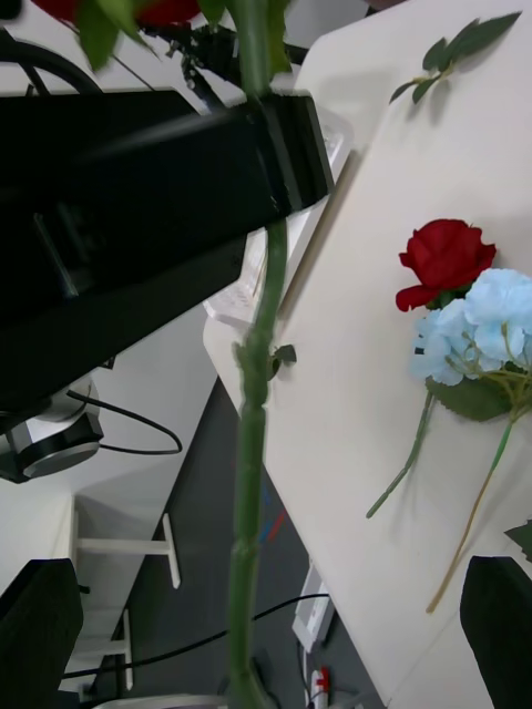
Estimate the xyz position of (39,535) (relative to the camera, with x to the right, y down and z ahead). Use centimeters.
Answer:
(-149.4, 121.6, 291.9)

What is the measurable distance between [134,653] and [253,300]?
11.146 ft

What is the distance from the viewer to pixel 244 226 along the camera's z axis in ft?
0.368

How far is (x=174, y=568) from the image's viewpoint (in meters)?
2.815

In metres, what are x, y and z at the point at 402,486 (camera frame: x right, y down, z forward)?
(0.151, 0.139, 0.459)

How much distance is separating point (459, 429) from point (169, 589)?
2977 mm

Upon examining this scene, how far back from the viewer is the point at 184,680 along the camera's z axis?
93.76 inches

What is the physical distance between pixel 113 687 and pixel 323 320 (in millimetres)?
3928

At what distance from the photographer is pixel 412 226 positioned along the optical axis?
1.742 ft

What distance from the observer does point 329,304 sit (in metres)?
0.654

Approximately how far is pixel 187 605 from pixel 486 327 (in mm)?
2769

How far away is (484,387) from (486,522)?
116mm

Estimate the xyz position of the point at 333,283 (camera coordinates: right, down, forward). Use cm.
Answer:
(10.9, -11.0, 65.6)

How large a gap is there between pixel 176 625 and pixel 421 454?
2776mm

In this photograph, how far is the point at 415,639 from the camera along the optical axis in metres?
0.407

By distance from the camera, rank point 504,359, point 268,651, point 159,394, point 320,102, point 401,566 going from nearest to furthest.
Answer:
point 504,359
point 401,566
point 320,102
point 268,651
point 159,394

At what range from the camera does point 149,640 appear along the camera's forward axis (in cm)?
298.9

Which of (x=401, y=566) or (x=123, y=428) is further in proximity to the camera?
(x=123, y=428)

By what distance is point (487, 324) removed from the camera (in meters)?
0.320

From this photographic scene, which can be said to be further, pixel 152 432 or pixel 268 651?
pixel 152 432

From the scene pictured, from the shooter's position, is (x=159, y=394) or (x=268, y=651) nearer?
(x=268, y=651)

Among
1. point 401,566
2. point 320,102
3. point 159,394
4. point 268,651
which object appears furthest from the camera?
point 159,394

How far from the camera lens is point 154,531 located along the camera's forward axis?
3291 millimetres
